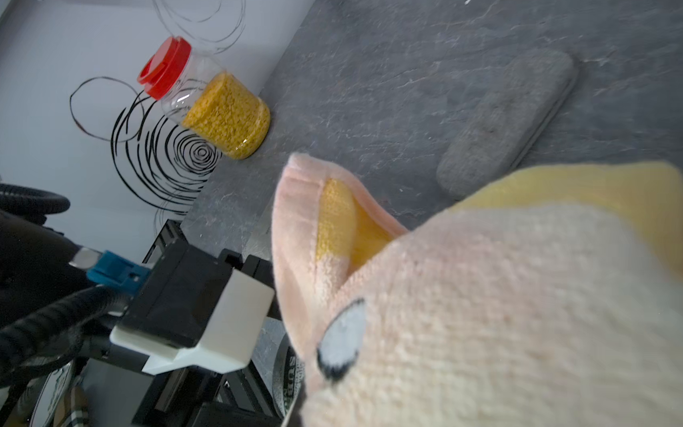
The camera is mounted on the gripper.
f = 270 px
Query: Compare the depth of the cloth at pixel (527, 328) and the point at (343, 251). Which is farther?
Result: I'd go with the point at (343, 251).
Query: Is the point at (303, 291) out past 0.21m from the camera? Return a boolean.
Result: false
